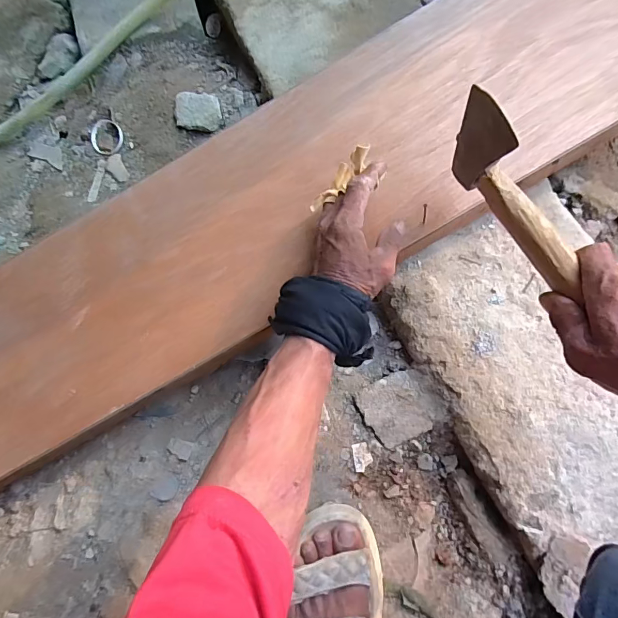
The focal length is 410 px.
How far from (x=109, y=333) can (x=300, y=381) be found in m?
0.271

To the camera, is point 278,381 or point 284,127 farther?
point 284,127

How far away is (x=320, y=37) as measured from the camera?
58.5 centimetres

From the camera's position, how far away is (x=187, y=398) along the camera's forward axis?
0.545 metres

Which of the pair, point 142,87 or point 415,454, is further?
point 142,87

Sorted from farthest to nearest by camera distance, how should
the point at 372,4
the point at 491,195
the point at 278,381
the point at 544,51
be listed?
the point at 372,4 → the point at 544,51 → the point at 491,195 → the point at 278,381

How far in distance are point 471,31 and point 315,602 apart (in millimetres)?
670

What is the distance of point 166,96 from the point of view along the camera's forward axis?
64.8 cm

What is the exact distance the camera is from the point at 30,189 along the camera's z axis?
667 millimetres

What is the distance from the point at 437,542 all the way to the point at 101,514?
421 mm

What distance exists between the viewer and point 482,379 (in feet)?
1.531

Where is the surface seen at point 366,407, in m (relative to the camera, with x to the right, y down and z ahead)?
(0.070, 0.122, 0.501)

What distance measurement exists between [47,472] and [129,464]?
4.84 inches

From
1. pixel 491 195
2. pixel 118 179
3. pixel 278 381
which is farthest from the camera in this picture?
pixel 118 179

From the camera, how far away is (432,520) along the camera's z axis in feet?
1.586

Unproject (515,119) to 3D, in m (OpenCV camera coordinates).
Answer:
(0.228, -0.210, 0.449)

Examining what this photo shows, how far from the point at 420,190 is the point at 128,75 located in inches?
21.13

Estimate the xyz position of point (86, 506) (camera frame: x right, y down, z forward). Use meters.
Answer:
(-0.290, 0.257, 0.529)

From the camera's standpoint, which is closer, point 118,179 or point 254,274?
point 254,274

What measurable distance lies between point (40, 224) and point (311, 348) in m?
0.556

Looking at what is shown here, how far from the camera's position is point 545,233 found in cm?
33.7

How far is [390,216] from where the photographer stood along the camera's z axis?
0.446 meters

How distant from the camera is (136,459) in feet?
1.761
